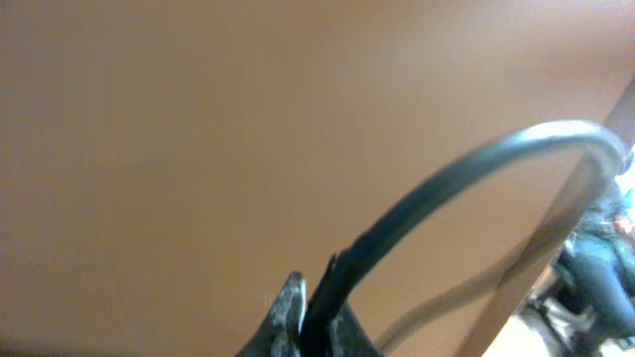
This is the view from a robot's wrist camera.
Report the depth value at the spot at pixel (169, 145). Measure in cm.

approximately 36.4 cm

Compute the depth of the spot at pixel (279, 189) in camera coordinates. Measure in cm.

approximately 38.8 cm

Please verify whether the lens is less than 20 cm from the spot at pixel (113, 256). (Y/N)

N

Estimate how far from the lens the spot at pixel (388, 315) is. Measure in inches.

approximately 17.9 in

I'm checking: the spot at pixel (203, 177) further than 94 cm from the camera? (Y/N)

N

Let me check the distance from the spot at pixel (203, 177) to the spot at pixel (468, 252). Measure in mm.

approximately 346 mm

